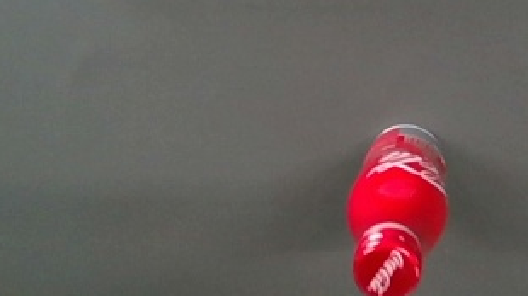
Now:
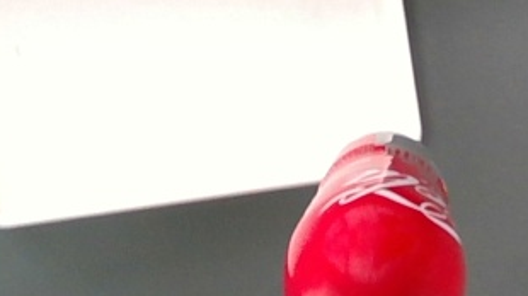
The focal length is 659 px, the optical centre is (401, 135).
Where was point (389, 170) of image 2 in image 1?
moved
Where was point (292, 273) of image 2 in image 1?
moved
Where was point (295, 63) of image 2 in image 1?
out of view
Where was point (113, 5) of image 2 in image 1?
out of view
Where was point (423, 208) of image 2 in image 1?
moved
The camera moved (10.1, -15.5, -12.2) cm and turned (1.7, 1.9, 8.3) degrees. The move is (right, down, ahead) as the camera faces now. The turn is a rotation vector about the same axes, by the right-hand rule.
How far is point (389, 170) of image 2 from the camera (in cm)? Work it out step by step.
In image 1: it moved, so can't triangulate
Depth ≈ 20.5 cm
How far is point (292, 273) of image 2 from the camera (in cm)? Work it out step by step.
In image 1: it moved, so can't triangulate
Depth ≈ 17.2 cm
